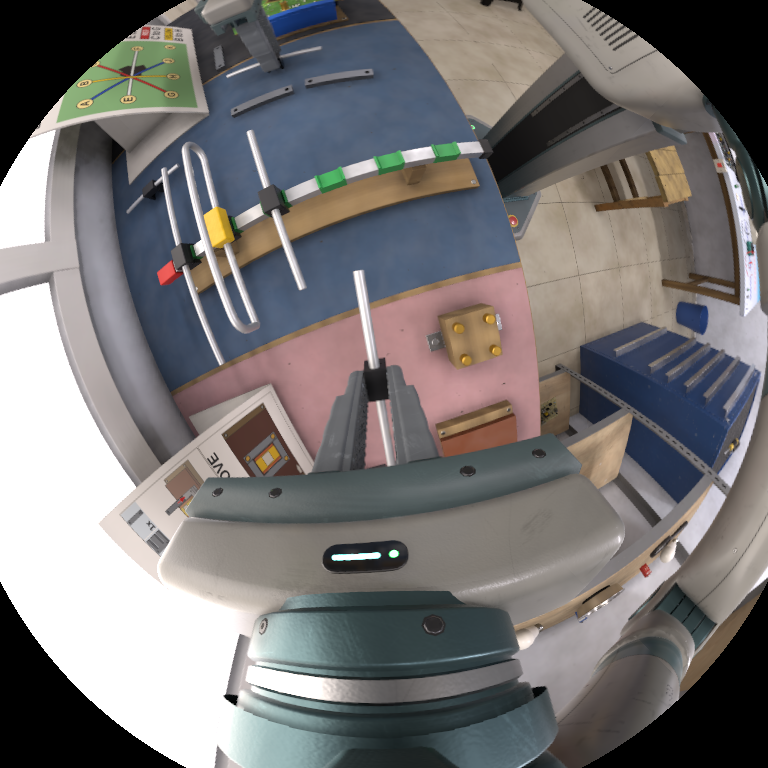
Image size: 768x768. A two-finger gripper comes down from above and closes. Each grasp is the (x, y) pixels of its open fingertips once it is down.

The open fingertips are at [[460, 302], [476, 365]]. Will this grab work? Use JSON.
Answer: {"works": true}

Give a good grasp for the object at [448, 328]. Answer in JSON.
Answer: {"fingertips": [[438, 344], [499, 325]]}

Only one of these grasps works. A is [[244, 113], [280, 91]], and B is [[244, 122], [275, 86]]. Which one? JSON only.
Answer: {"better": "B", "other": "too_narrow"}

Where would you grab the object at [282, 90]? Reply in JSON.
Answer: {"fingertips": [[260, 90], [264, 114]]}

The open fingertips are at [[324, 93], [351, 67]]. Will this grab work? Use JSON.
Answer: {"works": true}

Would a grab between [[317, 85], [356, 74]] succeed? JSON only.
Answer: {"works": false, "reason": "too_narrow"}

